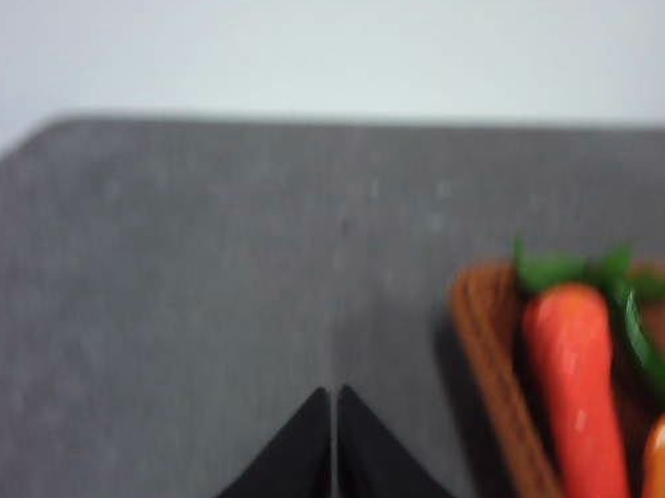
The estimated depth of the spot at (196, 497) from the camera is 28.1cm.
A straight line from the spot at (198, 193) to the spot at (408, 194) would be 19.6cm long.
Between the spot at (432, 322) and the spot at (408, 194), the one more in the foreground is the spot at (432, 322).
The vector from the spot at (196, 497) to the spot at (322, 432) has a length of 20.5cm.
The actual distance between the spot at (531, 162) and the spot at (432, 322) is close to 31.6cm.
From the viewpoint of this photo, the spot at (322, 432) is 10.4cm away.
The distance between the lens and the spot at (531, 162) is 64.2cm.
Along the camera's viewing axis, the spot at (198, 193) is 56.2cm out.
